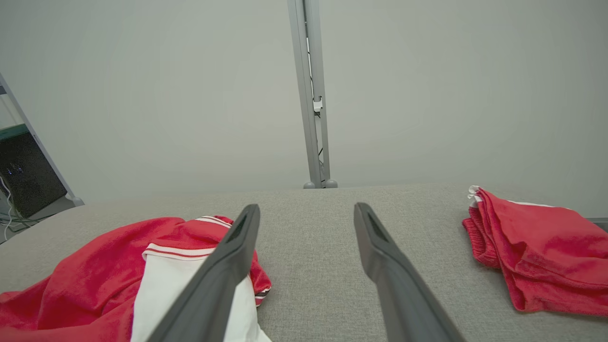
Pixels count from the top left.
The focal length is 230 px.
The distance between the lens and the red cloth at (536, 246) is 21.1cm.
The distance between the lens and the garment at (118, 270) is 23.5cm.
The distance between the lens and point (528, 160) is 66.0cm.
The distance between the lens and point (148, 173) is 83.2cm.
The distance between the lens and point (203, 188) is 83.1cm.
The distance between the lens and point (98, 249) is 22.7cm.
